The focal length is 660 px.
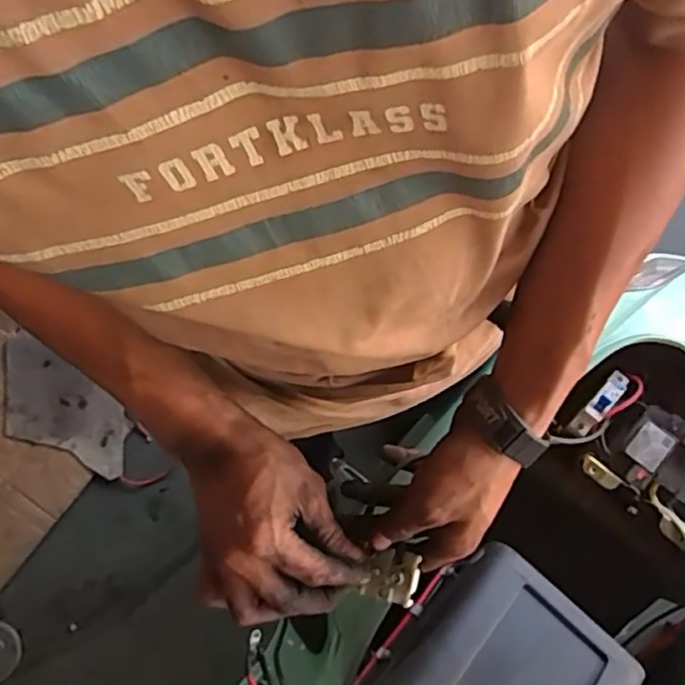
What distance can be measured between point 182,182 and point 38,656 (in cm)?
140.7

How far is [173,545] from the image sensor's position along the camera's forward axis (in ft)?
4.67

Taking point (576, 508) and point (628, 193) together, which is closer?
point (628, 193)

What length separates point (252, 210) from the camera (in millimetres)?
277

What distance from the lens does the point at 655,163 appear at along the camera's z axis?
34.3cm

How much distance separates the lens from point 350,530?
0.45m

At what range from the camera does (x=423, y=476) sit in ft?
1.34

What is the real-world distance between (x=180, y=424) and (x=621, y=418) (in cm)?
44.5

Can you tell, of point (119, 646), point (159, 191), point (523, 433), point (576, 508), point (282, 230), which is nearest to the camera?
point (159, 191)

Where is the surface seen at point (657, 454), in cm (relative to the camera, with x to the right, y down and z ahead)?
(31.6, 11.3, 62.0)

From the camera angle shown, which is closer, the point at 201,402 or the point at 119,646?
the point at 201,402

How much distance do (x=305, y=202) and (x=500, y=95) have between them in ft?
0.30

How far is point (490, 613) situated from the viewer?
0.55 metres

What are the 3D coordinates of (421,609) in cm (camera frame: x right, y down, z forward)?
(7.7, 25.2, 60.3)

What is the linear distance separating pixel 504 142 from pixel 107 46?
131 mm

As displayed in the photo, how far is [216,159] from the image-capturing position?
253mm

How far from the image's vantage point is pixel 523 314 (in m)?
0.40

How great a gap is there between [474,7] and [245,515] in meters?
0.30

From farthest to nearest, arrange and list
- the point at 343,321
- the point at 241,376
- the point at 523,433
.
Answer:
the point at 241,376 > the point at 523,433 > the point at 343,321

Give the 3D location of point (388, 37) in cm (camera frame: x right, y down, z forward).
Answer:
(1.5, -8.9, 20.2)

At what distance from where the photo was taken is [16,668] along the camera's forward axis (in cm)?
136.5

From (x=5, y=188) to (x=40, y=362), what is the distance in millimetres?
1374

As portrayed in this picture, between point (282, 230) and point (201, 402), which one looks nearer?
point (282, 230)
